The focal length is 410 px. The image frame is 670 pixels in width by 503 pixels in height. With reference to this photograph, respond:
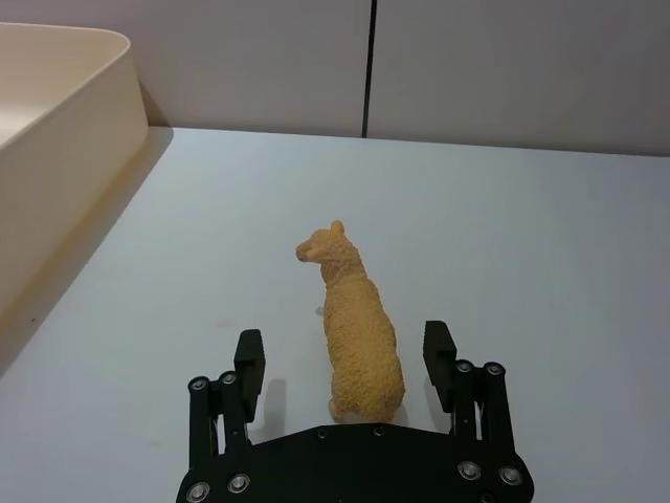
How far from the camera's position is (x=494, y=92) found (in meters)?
0.357

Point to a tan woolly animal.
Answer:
(355,319)

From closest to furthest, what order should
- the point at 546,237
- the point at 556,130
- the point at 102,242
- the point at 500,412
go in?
1. the point at 500,412
2. the point at 102,242
3. the point at 546,237
4. the point at 556,130

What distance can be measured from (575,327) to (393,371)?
0.137 meters

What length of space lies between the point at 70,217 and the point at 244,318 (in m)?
0.134

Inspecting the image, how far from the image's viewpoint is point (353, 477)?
0.336 feet

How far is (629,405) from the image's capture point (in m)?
0.201

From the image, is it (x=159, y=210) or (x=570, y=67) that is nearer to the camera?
(x=159, y=210)

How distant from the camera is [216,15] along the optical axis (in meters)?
0.324

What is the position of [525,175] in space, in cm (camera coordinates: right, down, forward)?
(16.2, -6.4, 34.6)

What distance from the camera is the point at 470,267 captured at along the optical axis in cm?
26.9

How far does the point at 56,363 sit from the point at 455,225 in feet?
0.850

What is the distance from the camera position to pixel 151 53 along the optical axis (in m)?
0.347

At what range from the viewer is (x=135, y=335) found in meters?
0.220

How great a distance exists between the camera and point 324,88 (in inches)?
14.26

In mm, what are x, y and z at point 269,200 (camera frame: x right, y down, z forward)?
(-48, -39, 312)

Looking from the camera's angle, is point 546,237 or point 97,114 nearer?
point 97,114

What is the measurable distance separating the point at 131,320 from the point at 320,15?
26.3cm
